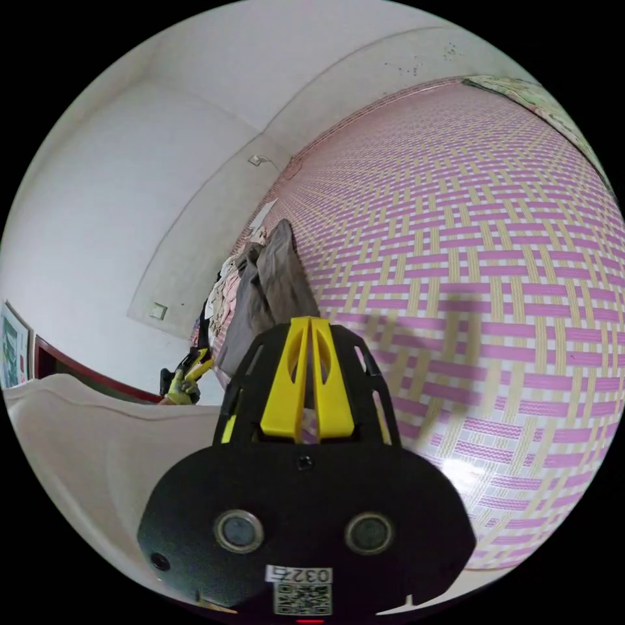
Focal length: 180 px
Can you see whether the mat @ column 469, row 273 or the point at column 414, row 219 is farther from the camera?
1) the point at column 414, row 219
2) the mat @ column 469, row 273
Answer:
1
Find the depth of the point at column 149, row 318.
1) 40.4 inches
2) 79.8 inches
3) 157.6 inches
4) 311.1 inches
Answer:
1
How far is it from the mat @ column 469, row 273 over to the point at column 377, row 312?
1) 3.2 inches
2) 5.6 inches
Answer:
2
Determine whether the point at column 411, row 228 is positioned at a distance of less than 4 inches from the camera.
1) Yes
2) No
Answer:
2
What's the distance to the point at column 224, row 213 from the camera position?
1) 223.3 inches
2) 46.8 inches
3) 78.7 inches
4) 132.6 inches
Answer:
2
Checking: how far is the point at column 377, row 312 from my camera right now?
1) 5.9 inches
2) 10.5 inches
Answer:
2
